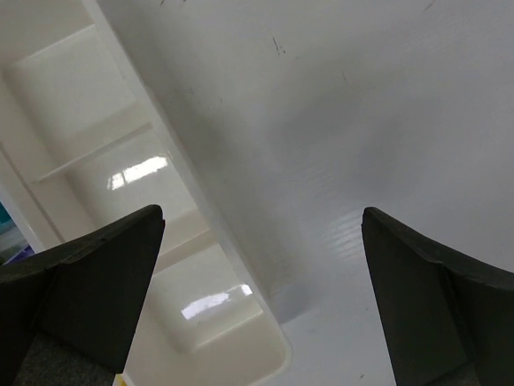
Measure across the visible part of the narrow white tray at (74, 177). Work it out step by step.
Physical size: about 9.7 cm
Opposite edges: (33, 247), (184, 155)
Size in the image = sqrt((184 - 33)^2 + (247 - 155)^2) = 177 px
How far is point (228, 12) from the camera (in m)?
0.247
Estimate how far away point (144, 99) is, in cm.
19.2
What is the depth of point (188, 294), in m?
0.265
